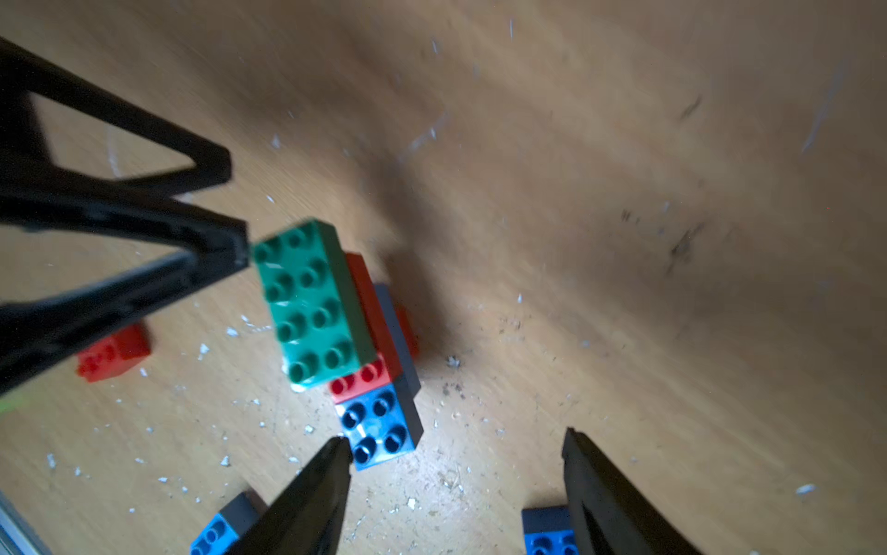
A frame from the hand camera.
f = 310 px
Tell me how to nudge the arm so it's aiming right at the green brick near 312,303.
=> left: 5.6 cm; up: 2.1 cm
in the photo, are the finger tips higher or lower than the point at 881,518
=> higher
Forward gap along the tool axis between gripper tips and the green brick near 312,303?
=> 4.8 cm
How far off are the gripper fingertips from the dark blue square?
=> 6.2 cm
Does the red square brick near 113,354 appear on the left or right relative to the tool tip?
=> left
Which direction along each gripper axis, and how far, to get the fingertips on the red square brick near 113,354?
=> left: 23.5 cm; down: 5.5 cm; forward: 10.7 cm
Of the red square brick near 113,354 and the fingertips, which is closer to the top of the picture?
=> the red square brick near 113,354
